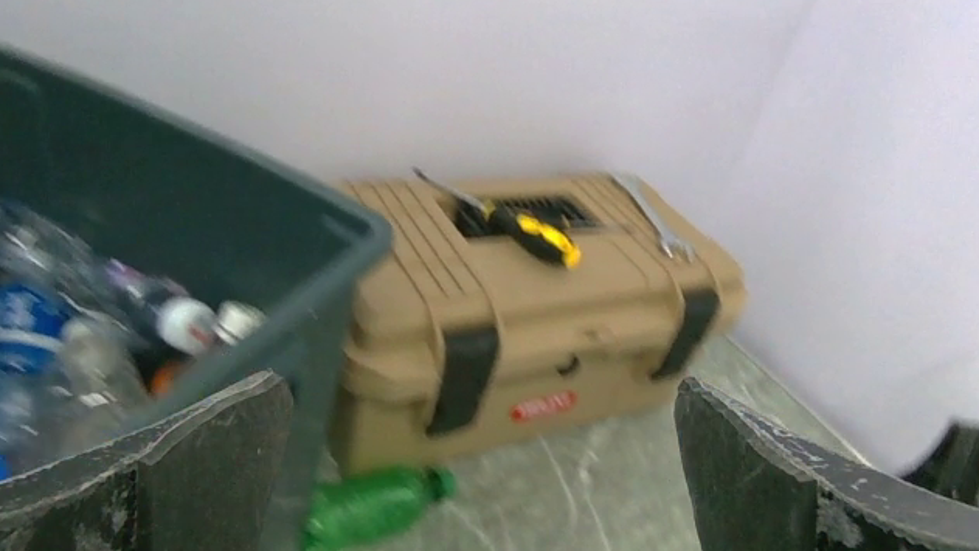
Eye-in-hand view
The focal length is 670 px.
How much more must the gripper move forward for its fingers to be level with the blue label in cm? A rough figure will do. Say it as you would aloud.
Eighteen centimetres

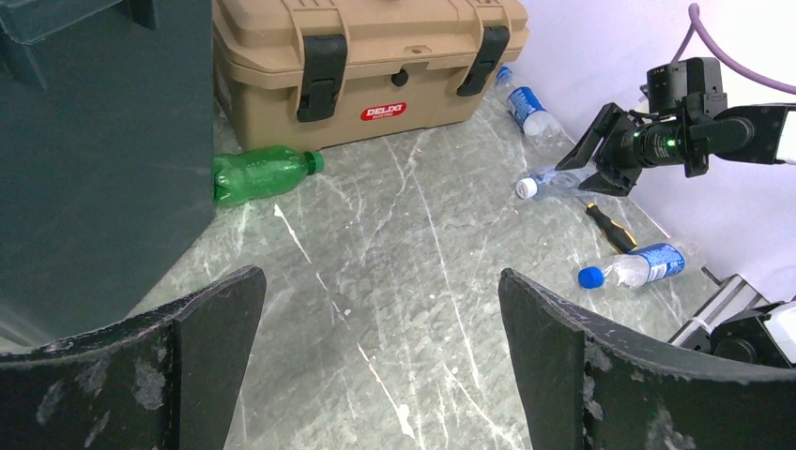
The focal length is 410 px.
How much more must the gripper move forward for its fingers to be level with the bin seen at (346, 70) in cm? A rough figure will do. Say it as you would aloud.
Thirty-five centimetres

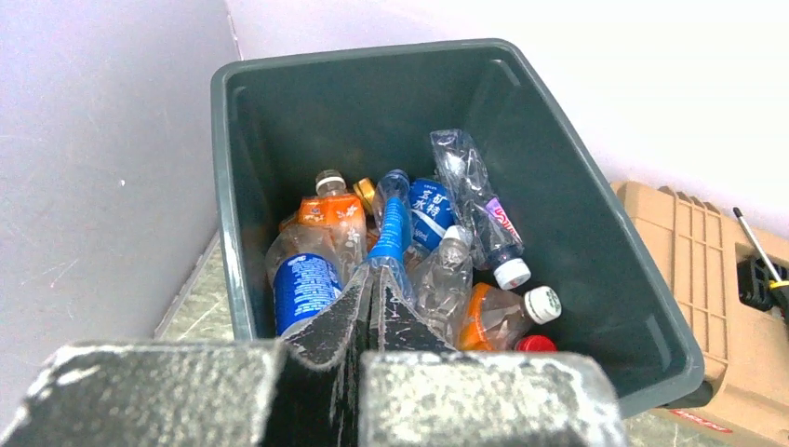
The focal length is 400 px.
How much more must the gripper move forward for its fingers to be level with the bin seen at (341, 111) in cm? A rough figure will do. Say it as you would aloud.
Twenty-three centimetres

